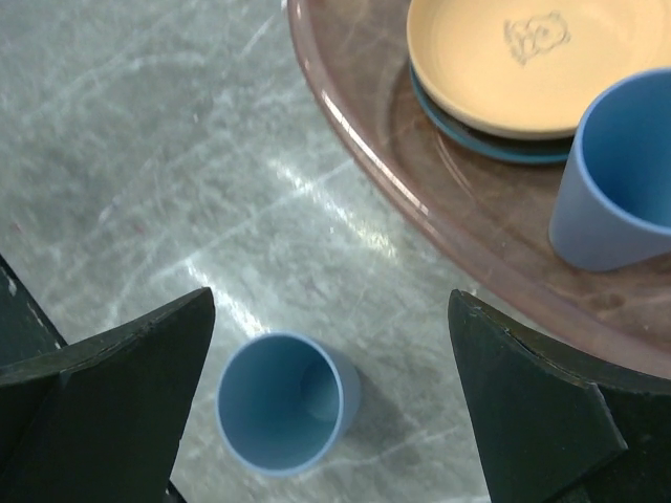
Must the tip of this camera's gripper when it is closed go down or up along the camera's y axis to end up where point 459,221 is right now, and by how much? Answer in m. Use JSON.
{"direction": "up", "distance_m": 0.041}

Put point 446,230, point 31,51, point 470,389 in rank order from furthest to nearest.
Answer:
point 31,51 → point 446,230 → point 470,389

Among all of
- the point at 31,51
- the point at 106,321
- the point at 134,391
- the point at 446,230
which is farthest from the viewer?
the point at 31,51

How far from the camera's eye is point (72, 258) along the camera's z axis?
0.428 m

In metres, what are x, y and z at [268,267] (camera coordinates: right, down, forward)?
(-0.067, 0.016, 0.369)

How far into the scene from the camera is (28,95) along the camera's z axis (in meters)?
0.509

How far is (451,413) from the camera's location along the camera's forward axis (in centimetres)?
30.4

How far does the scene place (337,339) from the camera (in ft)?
1.111

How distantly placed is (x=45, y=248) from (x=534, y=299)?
485mm

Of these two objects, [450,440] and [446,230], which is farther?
[446,230]

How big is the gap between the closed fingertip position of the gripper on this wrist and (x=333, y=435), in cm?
10.7

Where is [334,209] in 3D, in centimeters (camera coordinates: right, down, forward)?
(-0.7, -3.6, 36.7)

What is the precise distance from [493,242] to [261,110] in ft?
0.845

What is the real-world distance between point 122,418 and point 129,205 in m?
0.387

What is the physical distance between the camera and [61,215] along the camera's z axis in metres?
0.447

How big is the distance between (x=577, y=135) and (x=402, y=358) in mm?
199

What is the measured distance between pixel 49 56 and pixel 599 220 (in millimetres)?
634

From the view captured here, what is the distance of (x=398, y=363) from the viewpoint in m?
0.322

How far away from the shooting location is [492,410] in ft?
0.354

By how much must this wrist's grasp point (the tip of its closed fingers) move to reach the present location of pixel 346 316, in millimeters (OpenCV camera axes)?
(8, 37, 192)

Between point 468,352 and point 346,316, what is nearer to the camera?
point 468,352

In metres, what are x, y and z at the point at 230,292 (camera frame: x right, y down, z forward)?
(-0.102, 0.039, 0.373)

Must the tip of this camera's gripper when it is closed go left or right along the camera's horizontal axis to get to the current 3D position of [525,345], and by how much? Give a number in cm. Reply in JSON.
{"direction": "right", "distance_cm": 4.7}

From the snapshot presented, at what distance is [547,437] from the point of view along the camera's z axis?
0.256 feet

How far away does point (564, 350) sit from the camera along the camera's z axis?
91 millimetres

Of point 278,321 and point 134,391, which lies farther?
point 278,321

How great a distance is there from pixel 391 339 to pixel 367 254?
0.240 ft
